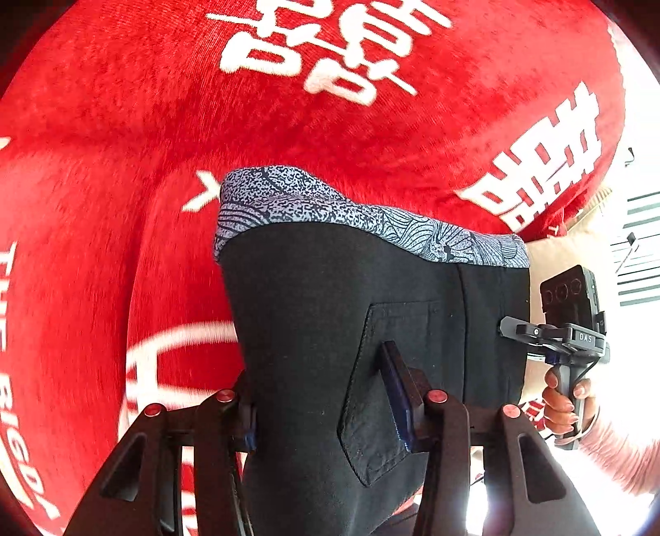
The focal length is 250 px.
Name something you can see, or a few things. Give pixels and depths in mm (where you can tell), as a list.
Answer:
- back pocket (380, 393)
- pink sleeve (619, 458)
- black pants (330, 297): 109 mm
- red cloth (124, 124)

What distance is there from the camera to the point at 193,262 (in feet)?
0.69

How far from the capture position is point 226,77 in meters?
0.14

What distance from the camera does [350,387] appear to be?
0.11 m

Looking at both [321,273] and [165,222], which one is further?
[165,222]

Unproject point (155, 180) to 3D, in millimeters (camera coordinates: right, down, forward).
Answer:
(-182, -104, 206)

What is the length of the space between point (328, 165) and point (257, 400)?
0.858ft

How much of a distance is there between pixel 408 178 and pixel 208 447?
0.34 m

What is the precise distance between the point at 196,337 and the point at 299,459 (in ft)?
0.50

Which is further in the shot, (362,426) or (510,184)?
(510,184)

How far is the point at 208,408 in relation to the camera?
6.9 centimetres

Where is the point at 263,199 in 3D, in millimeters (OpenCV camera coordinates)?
(-31, -37, 112)

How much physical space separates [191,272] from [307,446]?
0.599 ft

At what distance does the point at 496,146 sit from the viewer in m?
0.25

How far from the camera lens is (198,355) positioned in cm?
19.2

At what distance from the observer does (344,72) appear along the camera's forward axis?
0.16 metres

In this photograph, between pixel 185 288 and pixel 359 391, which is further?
pixel 185 288

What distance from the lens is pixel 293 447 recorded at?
3.37 inches
